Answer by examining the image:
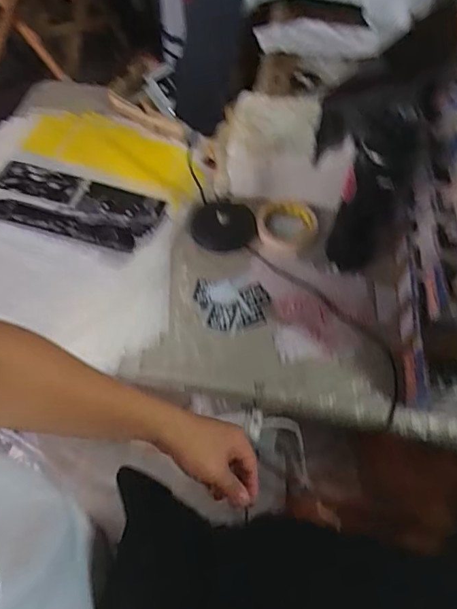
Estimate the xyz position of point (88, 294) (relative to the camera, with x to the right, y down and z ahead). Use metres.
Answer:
(-0.210, -0.017, 0.721)

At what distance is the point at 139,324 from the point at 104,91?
0.546 m

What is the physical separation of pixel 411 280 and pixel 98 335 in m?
0.455

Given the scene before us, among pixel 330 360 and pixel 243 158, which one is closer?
pixel 330 360

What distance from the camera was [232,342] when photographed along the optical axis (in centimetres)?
70.3

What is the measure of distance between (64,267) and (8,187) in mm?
225

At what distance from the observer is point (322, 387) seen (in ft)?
2.190

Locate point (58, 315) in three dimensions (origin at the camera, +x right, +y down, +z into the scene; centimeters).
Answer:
(-24.7, 1.4, 70.1)

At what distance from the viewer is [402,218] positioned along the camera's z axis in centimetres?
74.3

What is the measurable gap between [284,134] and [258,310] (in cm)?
29.0

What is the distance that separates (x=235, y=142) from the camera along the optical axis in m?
0.775

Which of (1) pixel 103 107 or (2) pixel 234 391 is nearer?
(2) pixel 234 391

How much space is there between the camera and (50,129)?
94.4cm

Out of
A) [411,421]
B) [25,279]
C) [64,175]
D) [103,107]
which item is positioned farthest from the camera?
[103,107]

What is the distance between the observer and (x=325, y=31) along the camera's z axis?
119.6cm

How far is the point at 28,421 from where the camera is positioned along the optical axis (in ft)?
1.394

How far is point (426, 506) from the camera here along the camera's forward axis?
121.8 centimetres

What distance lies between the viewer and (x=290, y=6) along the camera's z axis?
1.262 m

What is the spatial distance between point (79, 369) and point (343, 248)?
46.4 cm

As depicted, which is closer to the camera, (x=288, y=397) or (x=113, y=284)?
(x=288, y=397)

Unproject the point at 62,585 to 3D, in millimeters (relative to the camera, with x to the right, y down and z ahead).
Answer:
(-122, 204, 368)

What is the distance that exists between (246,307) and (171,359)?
0.461 feet

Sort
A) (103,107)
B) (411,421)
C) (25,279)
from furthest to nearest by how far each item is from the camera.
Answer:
1. (103,107)
2. (25,279)
3. (411,421)
